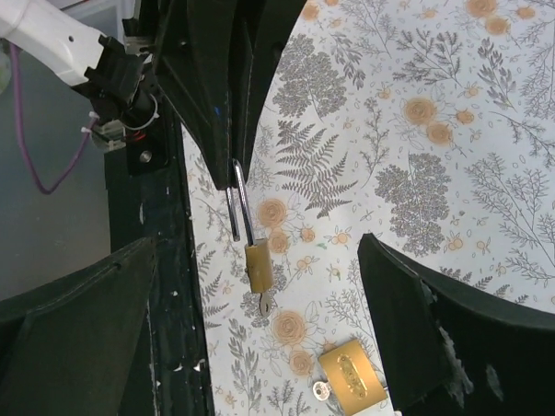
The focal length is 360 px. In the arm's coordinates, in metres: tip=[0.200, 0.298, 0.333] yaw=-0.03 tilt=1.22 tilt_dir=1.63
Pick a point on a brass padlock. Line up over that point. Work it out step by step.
Brass padlock: at (353, 381)
Spot straight below the gripper: (316, 299)
Error right in the image: about 0.038 m
Error up in the image: about -0.089 m
Image right, in the arm's axes = (cos(yaw), sin(yaw)) = (cos(-0.03), sin(-0.03)) = (1.000, -0.030)
Image up, in the arm's axes = (-sin(yaw), cos(yaw)) = (0.030, 1.000)
Move = error right * image right + error up * image up = 0.038 * (1.000, -0.030) + (-0.089) * (0.030, 1.000) = (0.035, -0.090) m
New position = tip + move = (0.200, 0.298) + (0.035, -0.090) = (0.235, 0.208) m
Distance to move = sqrt(0.035^2 + (-0.090)^2) = 0.097 m
Lined up before moving (within 0.02 m)? 0.097 >= 0.02, so no
